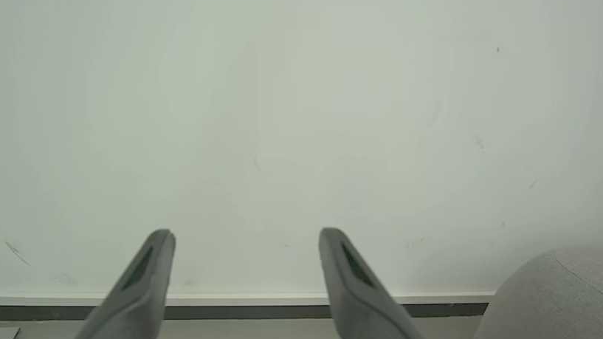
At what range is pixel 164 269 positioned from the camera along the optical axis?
87 mm

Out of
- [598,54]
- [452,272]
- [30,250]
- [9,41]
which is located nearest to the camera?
[9,41]

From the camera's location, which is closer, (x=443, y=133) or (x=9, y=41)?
(x=9, y=41)

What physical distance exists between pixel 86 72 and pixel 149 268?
1.941ft

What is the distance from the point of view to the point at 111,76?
22.15 inches

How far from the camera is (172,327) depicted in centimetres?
72.1

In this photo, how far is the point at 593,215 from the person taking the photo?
2.954 feet

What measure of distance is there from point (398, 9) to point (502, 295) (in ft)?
1.66

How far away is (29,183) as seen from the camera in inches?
22.71

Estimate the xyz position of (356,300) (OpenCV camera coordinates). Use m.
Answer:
(0.012, 0.029, 0.080)

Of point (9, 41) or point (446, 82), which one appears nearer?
point (9, 41)

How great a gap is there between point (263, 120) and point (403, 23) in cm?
27.7

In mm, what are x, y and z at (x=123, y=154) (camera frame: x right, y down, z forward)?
(-315, -29, 605)

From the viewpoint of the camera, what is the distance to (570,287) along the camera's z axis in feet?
1.78

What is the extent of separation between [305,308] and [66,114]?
2.072ft

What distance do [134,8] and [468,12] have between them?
544 mm

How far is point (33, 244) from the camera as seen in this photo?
612 millimetres

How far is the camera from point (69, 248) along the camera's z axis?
633 mm

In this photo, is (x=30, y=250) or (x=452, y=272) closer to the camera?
(x=30, y=250)

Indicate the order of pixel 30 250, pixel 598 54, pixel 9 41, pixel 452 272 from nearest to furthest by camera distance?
pixel 9 41
pixel 30 250
pixel 598 54
pixel 452 272

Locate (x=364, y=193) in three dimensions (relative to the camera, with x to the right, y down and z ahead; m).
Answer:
(0.123, 0.049, 0.746)

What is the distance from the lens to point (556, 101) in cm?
77.2

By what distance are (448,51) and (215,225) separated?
1.709ft
